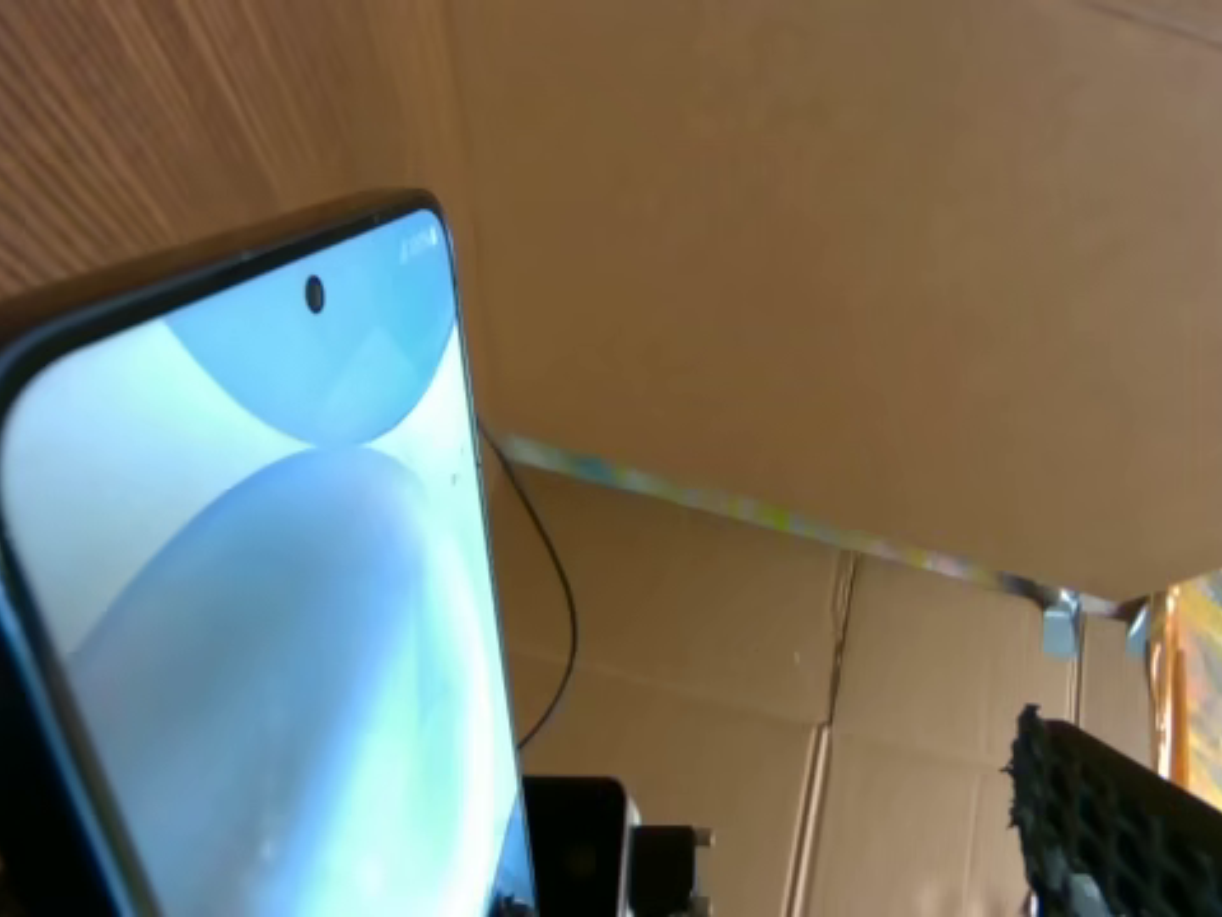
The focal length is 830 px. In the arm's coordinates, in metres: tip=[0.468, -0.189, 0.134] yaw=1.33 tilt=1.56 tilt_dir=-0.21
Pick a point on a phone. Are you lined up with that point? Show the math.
Phone: pixel (176, 548)
Spot straight below the gripper: (403, 698)
Gap right in the image ≈ 0.032 m (measured parallel to the ground, though from here the point appears left of the landing spot)
Gap up in the image ≈ 0.025 m
Image right, in the arm's axes = (cos(yaw), sin(yaw)) = (cos(1.33), sin(1.33)) = (0.238, 0.971)
Image up, in the arm's axes = (-sin(yaw), cos(yaw)) = (-0.971, 0.238)
Move = gap right × image right + gap up × image up = 0.032 × (0.238, 0.971) + 0.025 × (-0.971, 0.238) = (-0.017, 0.037) m
Target = tip + move = (0.468, -0.189) + (-0.017, 0.037) = (0.451, -0.152) m
Length of the move = √((-0.017)² + 0.037²) = 0.041 m
Lined up (within 0.02 m)? 0.041 ≥ 0.02, so no
